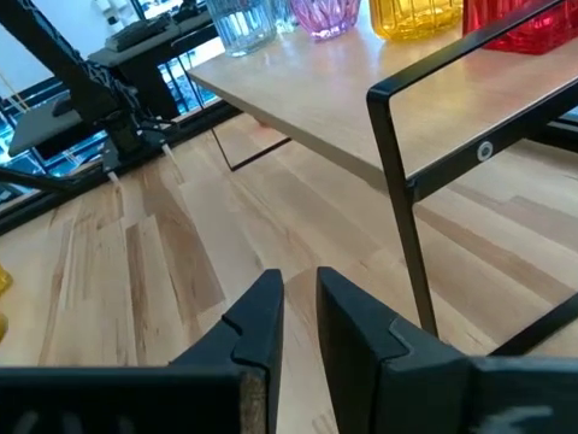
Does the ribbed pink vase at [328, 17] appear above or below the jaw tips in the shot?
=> above
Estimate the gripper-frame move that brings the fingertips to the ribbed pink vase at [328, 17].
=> 46 mm right, 99 mm up, 276 mm forward
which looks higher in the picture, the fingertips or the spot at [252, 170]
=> the spot at [252, 170]
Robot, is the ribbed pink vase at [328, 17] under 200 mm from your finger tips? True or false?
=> false
